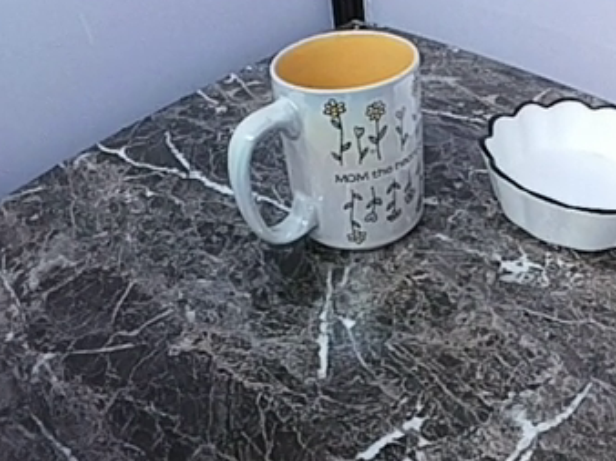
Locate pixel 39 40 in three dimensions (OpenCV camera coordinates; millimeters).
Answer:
(-260, -185, 550)

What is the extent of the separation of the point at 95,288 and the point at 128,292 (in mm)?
27

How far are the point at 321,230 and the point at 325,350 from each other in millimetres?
83

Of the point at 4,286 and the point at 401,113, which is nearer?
the point at 401,113

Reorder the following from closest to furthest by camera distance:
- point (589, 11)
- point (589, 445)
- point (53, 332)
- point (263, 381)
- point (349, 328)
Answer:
1. point (589, 445)
2. point (263, 381)
3. point (349, 328)
4. point (53, 332)
5. point (589, 11)

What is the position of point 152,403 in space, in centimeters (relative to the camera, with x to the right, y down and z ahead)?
(-8.8, 9.4, 33.2)

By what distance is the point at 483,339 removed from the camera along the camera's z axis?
334mm

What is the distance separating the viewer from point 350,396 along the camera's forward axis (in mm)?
317

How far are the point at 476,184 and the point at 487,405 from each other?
0.634 ft

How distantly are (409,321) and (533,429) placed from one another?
0.322 ft

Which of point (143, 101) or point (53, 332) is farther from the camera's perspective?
point (143, 101)

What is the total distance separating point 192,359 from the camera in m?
0.353

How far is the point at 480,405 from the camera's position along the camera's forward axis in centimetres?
30.0

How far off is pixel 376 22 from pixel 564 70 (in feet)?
0.887

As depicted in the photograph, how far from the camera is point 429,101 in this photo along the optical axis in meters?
0.551

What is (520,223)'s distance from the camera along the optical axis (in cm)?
38.9

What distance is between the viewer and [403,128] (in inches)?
13.84

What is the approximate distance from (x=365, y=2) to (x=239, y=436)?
61.3cm

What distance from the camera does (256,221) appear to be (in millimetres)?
366

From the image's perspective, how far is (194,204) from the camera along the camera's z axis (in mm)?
474

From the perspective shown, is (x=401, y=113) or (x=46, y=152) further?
(x=46, y=152)

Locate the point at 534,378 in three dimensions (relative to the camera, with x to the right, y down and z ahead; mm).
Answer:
(119, 77, 307)

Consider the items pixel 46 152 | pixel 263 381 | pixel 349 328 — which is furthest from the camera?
pixel 46 152
